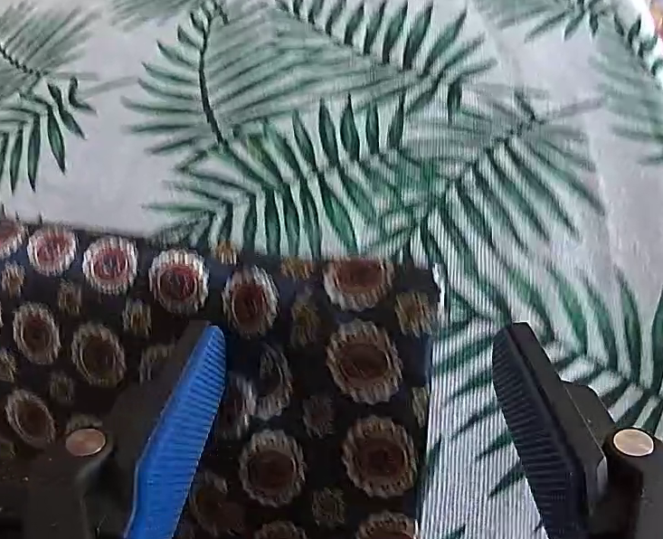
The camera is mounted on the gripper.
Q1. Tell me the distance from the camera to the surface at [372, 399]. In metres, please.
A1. roughly 0.115 metres

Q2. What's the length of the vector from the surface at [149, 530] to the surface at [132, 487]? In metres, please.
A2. roughly 0.007 metres

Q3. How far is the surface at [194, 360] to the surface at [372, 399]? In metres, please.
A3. roughly 0.037 metres

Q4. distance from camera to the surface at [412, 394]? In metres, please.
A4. roughly 0.114 metres

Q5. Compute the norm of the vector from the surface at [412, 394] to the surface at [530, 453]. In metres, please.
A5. roughly 0.032 metres

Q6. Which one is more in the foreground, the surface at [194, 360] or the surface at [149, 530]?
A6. the surface at [149, 530]

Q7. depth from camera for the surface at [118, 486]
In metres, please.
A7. roughly 0.074 metres

